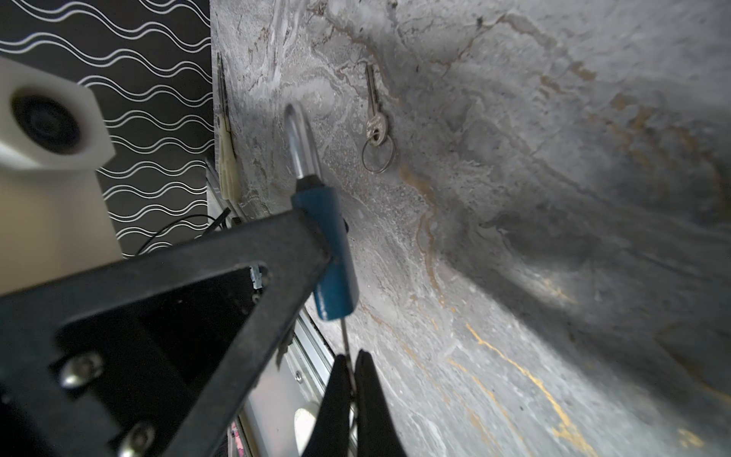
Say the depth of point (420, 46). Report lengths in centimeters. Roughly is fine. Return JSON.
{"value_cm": 12}
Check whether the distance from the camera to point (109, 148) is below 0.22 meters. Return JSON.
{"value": true}
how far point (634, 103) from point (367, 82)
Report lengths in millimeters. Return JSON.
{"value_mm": 115}
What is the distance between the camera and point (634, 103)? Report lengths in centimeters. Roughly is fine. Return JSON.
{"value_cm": 7}
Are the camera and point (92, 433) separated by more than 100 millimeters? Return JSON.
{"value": false}
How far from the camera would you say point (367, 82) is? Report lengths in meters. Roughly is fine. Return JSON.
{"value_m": 0.15}
